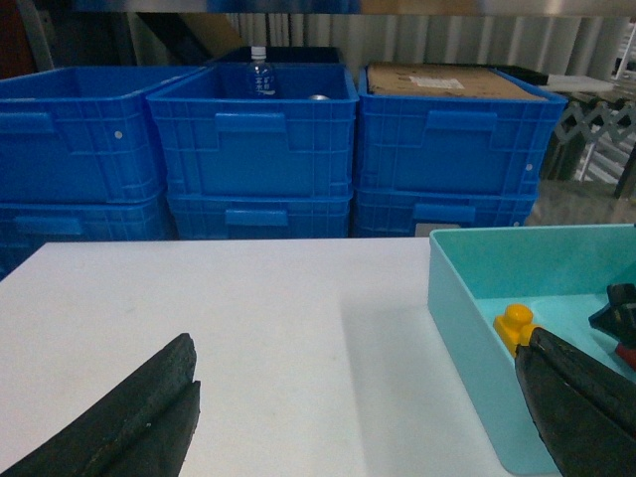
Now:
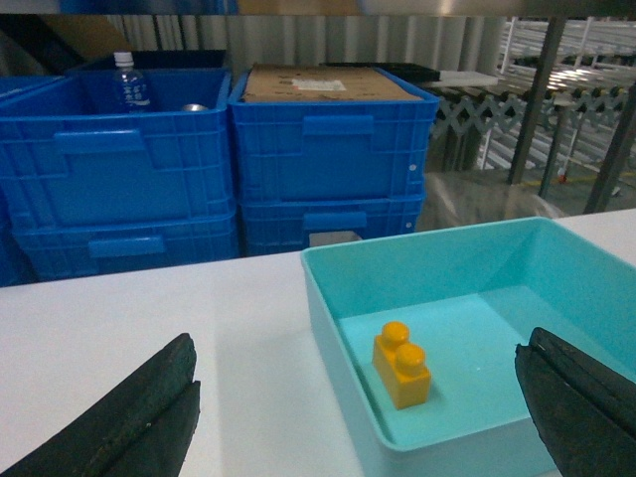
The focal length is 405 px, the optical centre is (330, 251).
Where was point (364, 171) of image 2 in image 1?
[479, 167]
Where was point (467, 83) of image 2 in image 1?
[577, 89]
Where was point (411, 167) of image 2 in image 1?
[528, 167]
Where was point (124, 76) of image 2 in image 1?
[257, 67]
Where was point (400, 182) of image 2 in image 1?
[514, 181]
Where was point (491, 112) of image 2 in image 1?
[602, 120]
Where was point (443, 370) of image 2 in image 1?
hidden
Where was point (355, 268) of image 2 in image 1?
[477, 253]
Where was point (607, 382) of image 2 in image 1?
on the gripper
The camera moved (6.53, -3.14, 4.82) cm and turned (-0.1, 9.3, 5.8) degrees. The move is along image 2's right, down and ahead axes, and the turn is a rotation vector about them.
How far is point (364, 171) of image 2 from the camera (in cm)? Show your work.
In image 1: (479, 167)
Lens distortion: small
Without the rotation = (479, 167) rotated by (0.1, -9.3, -5.8) degrees = (399, 159)
Parallax in x = 399 - 364 = 35 px
Pixels from centre = 399 - 330 = 69 px
Depth = (focal length × move right - pixels from centre × move ahead) / parallax = (405 × 6.53 - 69 × 4.82) / 35 = (2644.65 - 332.58) / 35 = 2312.07 / 35 = 66.1 cm
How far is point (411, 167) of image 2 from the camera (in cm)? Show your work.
In image 1: (528, 167)
Lens distortion: small
Without the rotation = (528, 167) rotated by (0.1, -9.3, -5.8) degrees = (443, 156)
Parallax in x = 443 - 411 = 32 px
Pixels from centre = 443 - 330 = 113 px
Depth = (focal length × move right - pixels from centre × move ahead) / parallax = (405 × 6.53 - 113 × 4.82) / 32 = (2644.65 - 544.66) / 32 = 2099.99 / 32 = 65.6 cm
